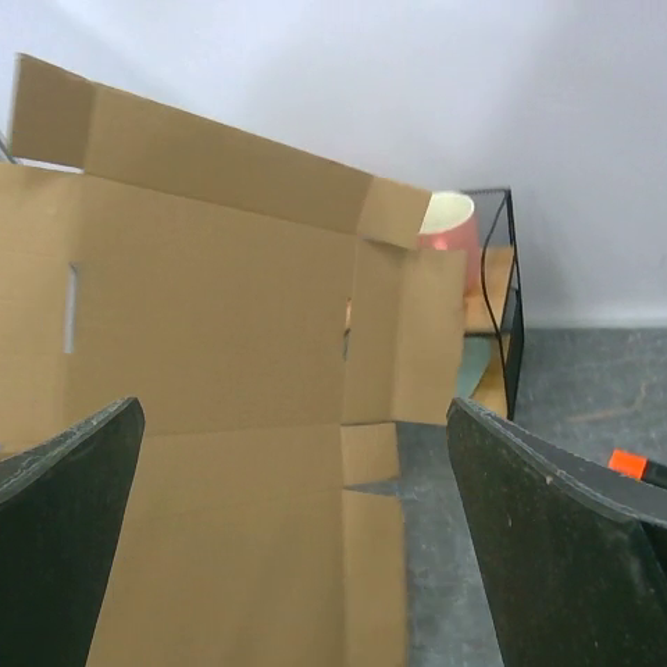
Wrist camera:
what sideways move puts the gripper in line with the cardboard at 182,274? Answer in centimeters.
7.8 centimeters to the left
How much more forward travel do the fingers need to be level with the cardboard at 182,274? Answer in centimeters.
19.8 centimeters
